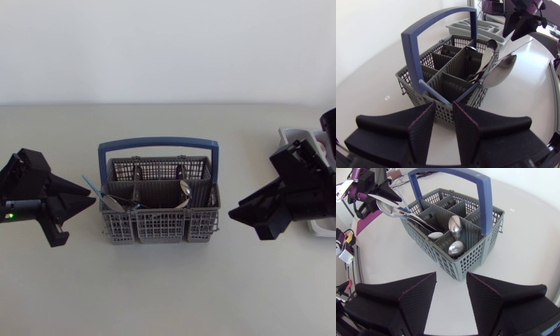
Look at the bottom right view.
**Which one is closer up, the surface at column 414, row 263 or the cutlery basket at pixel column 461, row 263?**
the cutlery basket at pixel column 461, row 263

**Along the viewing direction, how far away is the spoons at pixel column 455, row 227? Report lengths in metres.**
0.186 metres

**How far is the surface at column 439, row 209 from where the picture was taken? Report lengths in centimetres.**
23.0 centimetres

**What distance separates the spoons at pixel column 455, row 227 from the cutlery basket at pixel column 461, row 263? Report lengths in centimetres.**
6.6 centimetres

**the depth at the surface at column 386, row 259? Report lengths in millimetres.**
328 millimetres

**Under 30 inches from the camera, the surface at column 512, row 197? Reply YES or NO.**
YES

